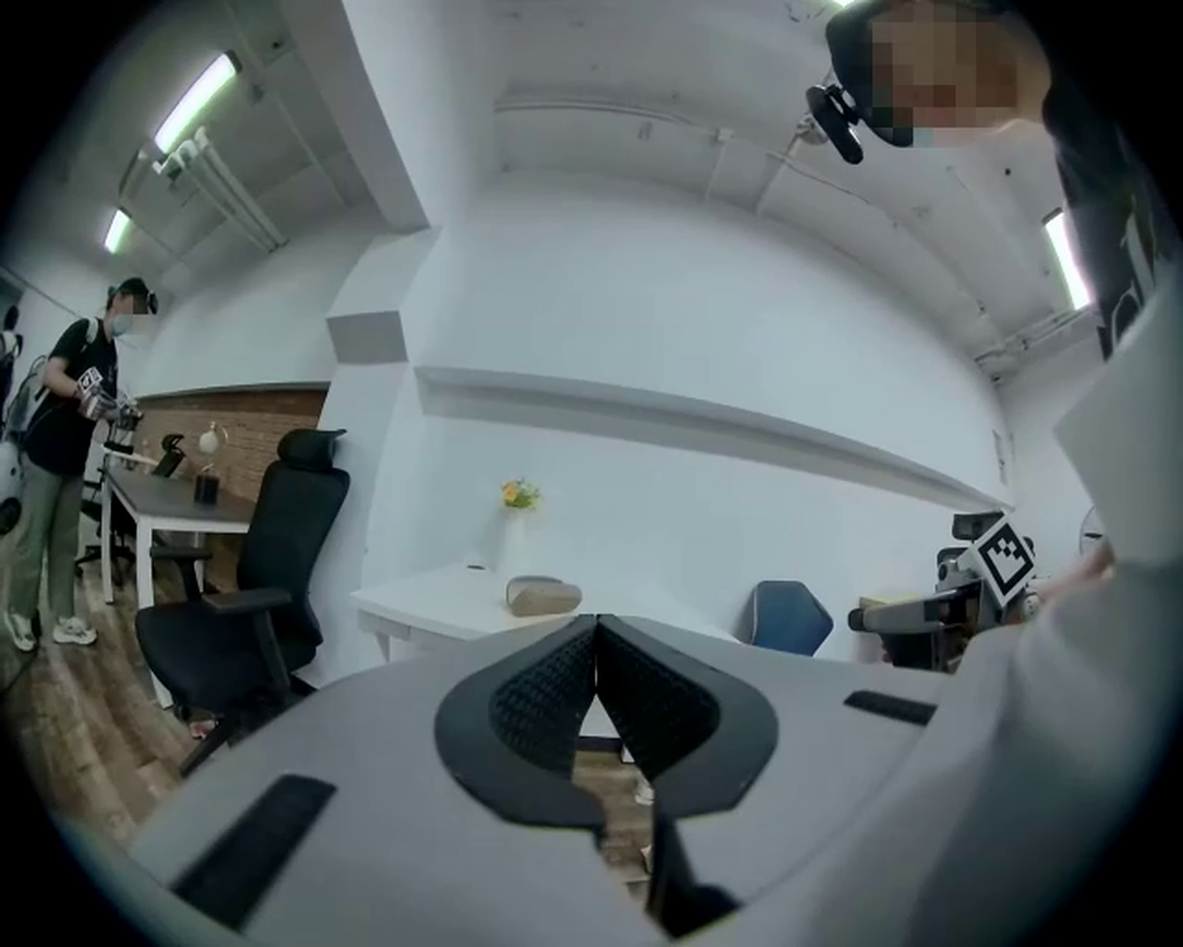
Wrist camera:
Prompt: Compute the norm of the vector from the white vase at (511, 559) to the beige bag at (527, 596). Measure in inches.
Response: About 15.9 inches.

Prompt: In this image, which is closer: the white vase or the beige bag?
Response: The beige bag.

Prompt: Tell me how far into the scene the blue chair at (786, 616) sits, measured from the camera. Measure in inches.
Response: About 37.9 inches.

